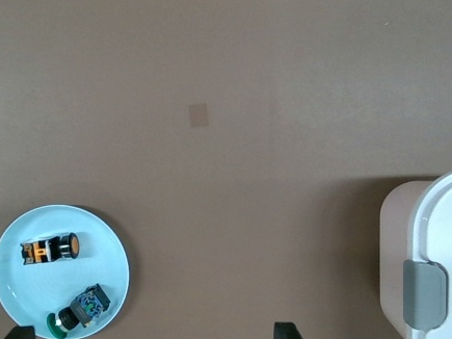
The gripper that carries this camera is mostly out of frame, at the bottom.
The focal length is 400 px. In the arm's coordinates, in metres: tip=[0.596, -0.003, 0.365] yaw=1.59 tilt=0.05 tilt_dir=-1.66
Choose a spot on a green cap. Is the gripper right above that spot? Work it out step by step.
Green cap: pixel (81, 311)
Spot straight below the gripper: (191, 202)
Error right in the image ≈ -0.144 m
Error up in the image ≈ -0.137 m
Image right, in the arm's axes = (cos(yaw), sin(yaw)) = (cos(1.59), sin(1.59)) = (-0.019, 1.000)
Image up, in the arm's axes = (-sin(yaw), cos(yaw)) = (-1.000, -0.019)
Move = error right · image right + error up · image up = -0.144 · (-0.019, 1.000) + (-0.137) · (-1.000, -0.019) = (0.140, -0.141) m
Target = tip + move = (0.596, -0.003) + (0.140, -0.141) = (0.736, -0.144) m
Distance to move = √(0.140² + (-0.141)²) = 0.199 m
Lined up (within 0.02 m)? 0.199 ≥ 0.02, so no
